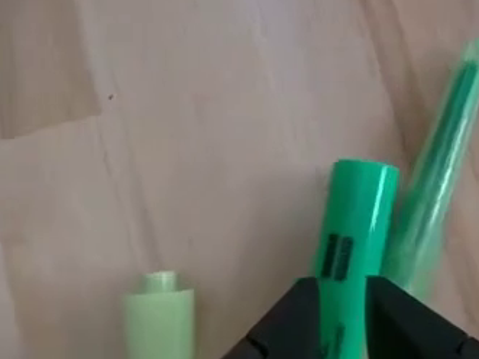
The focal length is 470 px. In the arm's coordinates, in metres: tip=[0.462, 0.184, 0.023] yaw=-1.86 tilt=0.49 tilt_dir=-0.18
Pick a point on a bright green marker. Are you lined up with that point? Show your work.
Bright green marker: at (339, 245)
Where the gripper would land: (345, 292)
Offset right in the picture ≈ -0.002 m
Offset up in the picture ≈ 0.012 m
Picture right, in the arm's axes = (cos(yaw), sin(yaw)) = (cos(-1.86), sin(-1.86)) = (-0.285, -0.958)
Picture up, in the arm's axes = (-sin(yaw), cos(yaw)) = (0.958, -0.285)
Move = offset right * picture right + offset up * picture up = -0.002 * (-0.285, -0.958) + 0.012 * (0.958, -0.285) = (0.012, -0.002) m
New position = tip + move = (0.462, 0.184) + (0.012, -0.002) = (0.474, 0.182) m
Distance to move = sqrt(0.012^2 + (-0.002)^2) = 0.012 m
Lined up (within 0.02 m)? 0.012 < 0.02, so yes
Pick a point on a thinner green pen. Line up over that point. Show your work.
Thinner green pen: at (440, 144)
Where the gripper would land: (345, 292)
Offset right in the picture ≈ 0.028 m
Offset up in the picture ≈ 0.041 m
Picture right, in the arm's axes = (cos(yaw), sin(yaw)) = (cos(-1.86), sin(-1.86)) = (-0.285, -0.958)
Picture up, in the arm's axes = (-sin(yaw), cos(yaw)) = (0.958, -0.285)
Move = offset right * picture right + offset up * picture up = 0.028 * (-0.285, -0.958) + 0.041 * (0.958, -0.285) = (0.031, -0.039) m
New position = tip + move = (0.462, 0.184) + (0.031, -0.039) = (0.493, 0.145) m
Distance to move = sqrt(0.031^2 + (-0.039)^2) = 0.050 m
Lined up before moving (within 0.02 m)? 0.050 >= 0.02, so no
